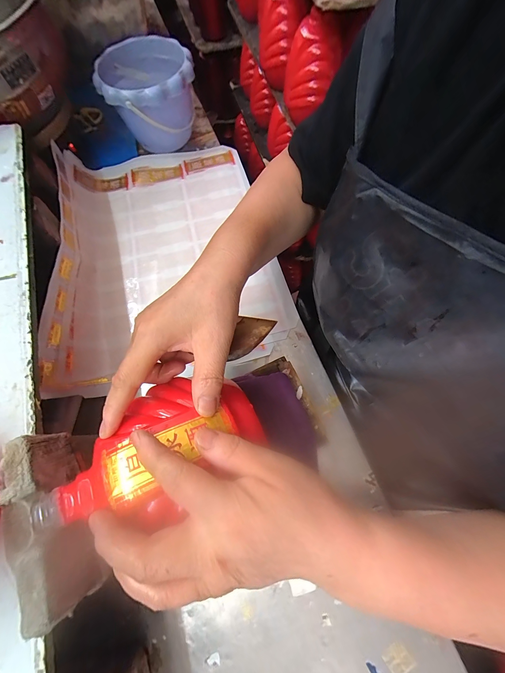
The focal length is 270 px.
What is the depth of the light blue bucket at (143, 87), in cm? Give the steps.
Edges: (150, 35), (150, 153)
True span ≈ 21.5 cm
Apparent span = 153 - 35 = 118 px
Depth = focal length * true span / apparent span = 270 * 21.5 / 118 = 49.2 cm
